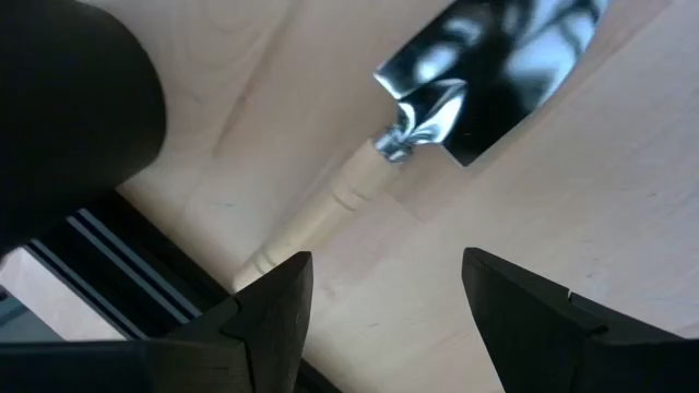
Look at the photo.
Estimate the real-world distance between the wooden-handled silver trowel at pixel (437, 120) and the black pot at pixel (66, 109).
~5.0 inches
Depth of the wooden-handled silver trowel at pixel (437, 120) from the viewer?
~4.5 inches
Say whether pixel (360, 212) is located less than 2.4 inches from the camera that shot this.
no
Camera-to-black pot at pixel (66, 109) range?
~4.7 inches
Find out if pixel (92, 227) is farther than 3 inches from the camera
yes
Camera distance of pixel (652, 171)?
~4.1 inches
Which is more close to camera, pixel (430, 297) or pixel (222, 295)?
pixel (430, 297)
